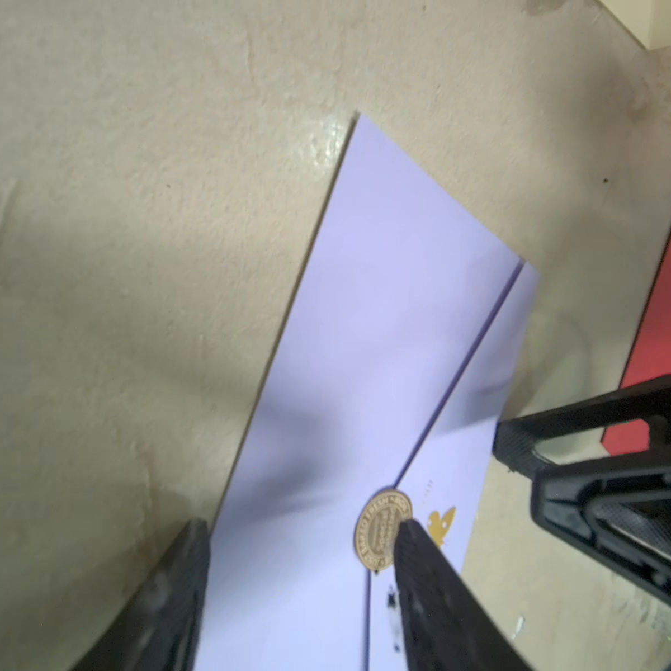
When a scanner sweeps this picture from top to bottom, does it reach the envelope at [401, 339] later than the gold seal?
no

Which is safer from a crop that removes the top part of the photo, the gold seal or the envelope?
the gold seal

